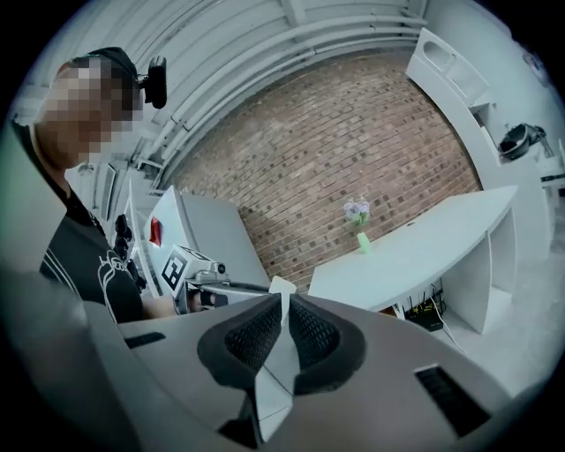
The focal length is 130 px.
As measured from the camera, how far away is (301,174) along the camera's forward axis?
94.8cm

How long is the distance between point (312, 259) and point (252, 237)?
0.514m

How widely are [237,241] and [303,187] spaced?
23.60 inches

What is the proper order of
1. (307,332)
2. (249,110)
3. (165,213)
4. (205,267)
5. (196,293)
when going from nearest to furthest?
(307,332) → (196,293) → (205,267) → (165,213) → (249,110)

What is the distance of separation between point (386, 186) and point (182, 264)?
1110mm

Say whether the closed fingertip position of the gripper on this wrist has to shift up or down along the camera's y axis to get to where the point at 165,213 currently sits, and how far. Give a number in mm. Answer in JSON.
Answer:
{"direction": "up", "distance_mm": 117}

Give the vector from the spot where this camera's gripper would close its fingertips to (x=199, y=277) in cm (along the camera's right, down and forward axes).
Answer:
(-11.7, 2.2, 6.0)

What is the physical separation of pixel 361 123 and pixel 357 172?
0.425 metres

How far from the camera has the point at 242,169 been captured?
108.1 cm

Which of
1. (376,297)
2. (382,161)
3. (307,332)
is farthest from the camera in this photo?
(382,161)

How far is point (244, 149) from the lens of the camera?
1.067m

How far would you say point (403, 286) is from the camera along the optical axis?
30.4cm

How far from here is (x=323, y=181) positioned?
90.8 centimetres

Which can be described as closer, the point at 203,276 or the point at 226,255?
the point at 203,276

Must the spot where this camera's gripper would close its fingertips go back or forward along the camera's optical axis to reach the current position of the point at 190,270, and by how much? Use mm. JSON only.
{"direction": "forward", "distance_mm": 56}

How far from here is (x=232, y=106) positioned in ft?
3.541

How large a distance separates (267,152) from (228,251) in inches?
32.48

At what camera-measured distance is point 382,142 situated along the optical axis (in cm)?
76.5

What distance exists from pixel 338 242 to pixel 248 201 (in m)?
0.775

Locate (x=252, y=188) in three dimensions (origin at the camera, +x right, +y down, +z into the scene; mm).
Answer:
(-280, -309, 1063)

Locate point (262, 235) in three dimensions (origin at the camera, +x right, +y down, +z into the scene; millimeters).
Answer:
(-187, 77, 1060)

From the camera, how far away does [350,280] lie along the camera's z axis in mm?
525

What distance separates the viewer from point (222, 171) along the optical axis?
1.144 meters

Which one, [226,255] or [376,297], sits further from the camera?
[226,255]

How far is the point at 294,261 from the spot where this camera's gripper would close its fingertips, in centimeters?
92.3

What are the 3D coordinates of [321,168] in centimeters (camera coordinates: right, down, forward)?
(26.0, -41.8, 90.5)

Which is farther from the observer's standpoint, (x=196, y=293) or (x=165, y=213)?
(x=165, y=213)
